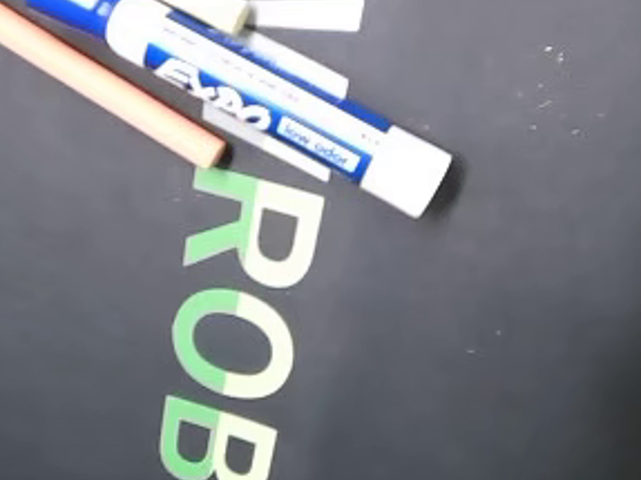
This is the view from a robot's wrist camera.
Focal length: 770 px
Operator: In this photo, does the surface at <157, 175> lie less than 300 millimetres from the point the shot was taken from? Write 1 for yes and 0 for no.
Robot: 1
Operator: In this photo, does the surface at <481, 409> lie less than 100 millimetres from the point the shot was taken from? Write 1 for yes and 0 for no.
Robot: 0
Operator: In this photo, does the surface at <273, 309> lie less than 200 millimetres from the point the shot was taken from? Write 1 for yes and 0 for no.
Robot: 0
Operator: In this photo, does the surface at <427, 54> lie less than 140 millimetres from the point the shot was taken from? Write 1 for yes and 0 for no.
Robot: 0
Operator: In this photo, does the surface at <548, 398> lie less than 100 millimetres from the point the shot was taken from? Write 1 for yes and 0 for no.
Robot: 0
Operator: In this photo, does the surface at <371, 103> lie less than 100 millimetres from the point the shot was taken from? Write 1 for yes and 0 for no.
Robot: 0
